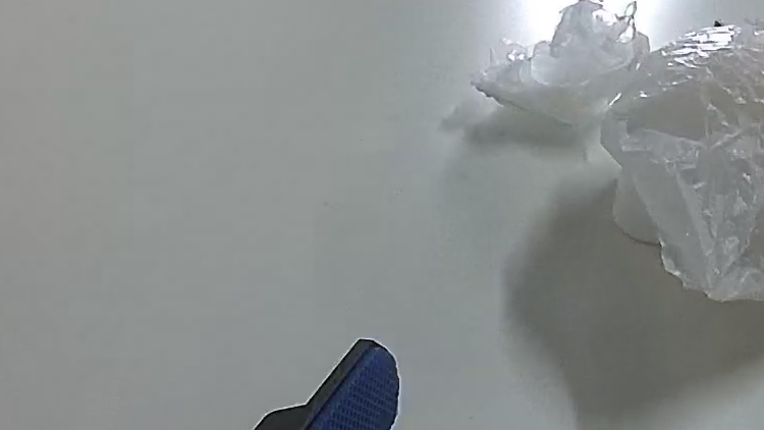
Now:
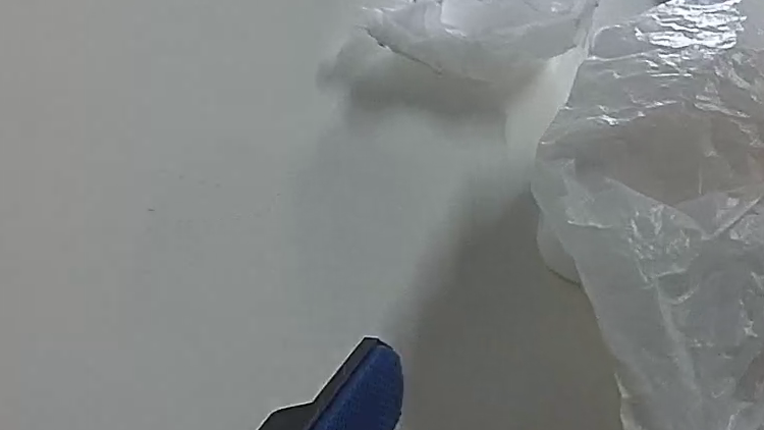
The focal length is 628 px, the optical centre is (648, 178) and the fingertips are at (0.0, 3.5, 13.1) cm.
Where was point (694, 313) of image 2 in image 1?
[705, 197]
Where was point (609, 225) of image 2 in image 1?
[647, 148]
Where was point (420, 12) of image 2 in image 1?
[515, 69]
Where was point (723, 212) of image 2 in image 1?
[719, 137]
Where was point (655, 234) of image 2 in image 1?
[676, 150]
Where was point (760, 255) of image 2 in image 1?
[747, 163]
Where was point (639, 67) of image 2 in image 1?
[662, 67]
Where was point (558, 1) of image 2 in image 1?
[614, 56]
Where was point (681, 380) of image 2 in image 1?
[699, 238]
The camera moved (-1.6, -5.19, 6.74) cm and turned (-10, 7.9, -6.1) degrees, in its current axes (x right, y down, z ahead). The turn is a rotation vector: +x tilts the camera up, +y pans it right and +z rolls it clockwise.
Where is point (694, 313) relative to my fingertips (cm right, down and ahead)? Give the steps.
In image 1: (705, 197)
Lens distortion: small
With the camera's turn undone = (705, 197) rotated by (10, -7.9, 6.1) degrees = (622, 88)
Disparity in y = 88 - 313 = -225 px
Pixels from centre = 88 - 178 = -90 px
Depth = (focal length * move down - pixels from centre * move ahead) / disparity = (628 * (-5.19) - (-90) * 6.74) / (-225) = (-3259.32 - (-606.6)) / (-225) = -2652.72 / (-225) = 11.8 cm
Right of the camera = (x - centre x) * depth / focal length = (694 - 648) * 11.8 / 628 = 0.9 cm
Down from the camera = (y - centre y) * depth / focal length = (313 - 178) * 11.8 / 628 = 2.5 cm
From the fingertips = (right, down, depth) - fingertips = (0.9, 2.5, 11.8) - (0.0, 3.5, 13.1) = (0.9, -1.0, -1.3) cm
If I closed now, would that point be between the fingertips? maybe
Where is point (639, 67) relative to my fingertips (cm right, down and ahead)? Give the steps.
In image 1: (662, 67)
Lens distortion: small
With the camera's turn undone = (662, 67) rotated by (10, -7.9, 6.1) degrees = (592, -54)
Disparity in y = -54 - 67 = -121 px
Pixels from centre = -54 - 178 = -232 px
Depth = (focal length * move down - pixels from centre * move ahead) / disparity = (628 * (-5.19) - (-232) * 6.74) / (-121) = (-3259.32 - (-1563.68)) / (-121) = -1695.64 / (-121) = 14.0 cm
Right of the camera = (x - centre x) * depth / focal length = (639 - 648) * 14.0 / 628 = -0.2 cm
Down from the camera = (y - centre y) * depth / focal length = (67 - 178) * 14.0 / 628 = -2.5 cm
From the fingertips = (right, down, depth) - fingertips = (-0.2, -2.5, 14.0) - (0.0, 3.5, 13.1) = (-0.2, -6.0, 0.9) cm
If I closed now, would that point be between the fingertips? no
